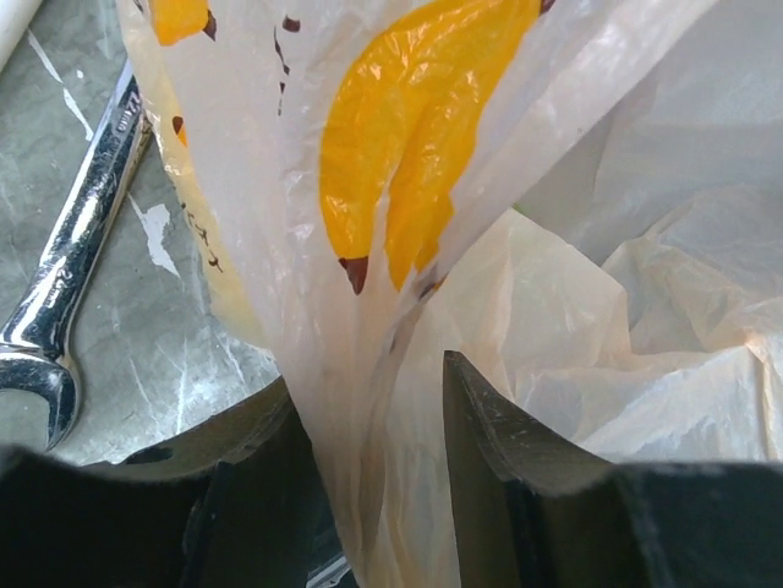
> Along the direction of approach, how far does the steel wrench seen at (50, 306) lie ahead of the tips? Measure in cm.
5.3 cm
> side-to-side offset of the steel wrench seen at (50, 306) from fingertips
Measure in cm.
14.4 cm left
